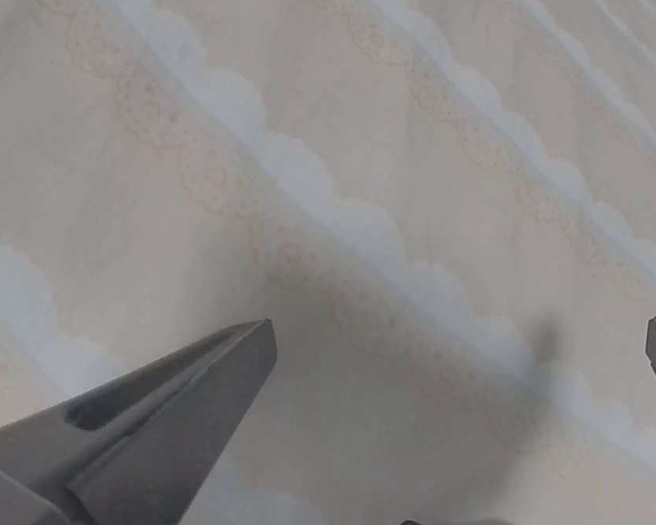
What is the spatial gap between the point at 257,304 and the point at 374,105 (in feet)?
0.24

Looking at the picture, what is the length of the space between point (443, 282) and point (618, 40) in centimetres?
20.7

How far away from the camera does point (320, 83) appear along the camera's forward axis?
0.13m

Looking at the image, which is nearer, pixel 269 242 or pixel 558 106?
pixel 269 242

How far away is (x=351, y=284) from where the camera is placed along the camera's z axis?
119 mm

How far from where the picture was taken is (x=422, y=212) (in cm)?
12.7

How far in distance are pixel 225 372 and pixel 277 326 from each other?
0.02m

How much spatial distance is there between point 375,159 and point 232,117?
45mm

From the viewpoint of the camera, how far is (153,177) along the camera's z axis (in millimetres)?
110

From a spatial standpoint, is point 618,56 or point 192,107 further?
point 618,56

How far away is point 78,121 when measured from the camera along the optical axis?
10.6 cm

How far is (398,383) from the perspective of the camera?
0.12m

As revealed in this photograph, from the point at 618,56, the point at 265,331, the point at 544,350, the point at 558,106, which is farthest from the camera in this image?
the point at 618,56

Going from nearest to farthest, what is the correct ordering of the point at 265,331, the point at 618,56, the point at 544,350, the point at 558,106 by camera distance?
the point at 265,331
the point at 544,350
the point at 558,106
the point at 618,56

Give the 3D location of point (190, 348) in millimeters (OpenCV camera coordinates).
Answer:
(-29, 19, 90)

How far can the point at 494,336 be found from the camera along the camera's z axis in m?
0.13

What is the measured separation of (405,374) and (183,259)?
6.7 cm

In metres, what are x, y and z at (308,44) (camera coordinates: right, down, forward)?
(-0.010, -0.072, 0.127)

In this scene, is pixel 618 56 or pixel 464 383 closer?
pixel 464 383

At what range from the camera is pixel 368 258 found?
0.12 m

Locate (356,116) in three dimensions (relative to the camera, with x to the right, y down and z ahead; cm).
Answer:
(0.8, -4.6, 12.7)

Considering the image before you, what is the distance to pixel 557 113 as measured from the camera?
15.2 cm
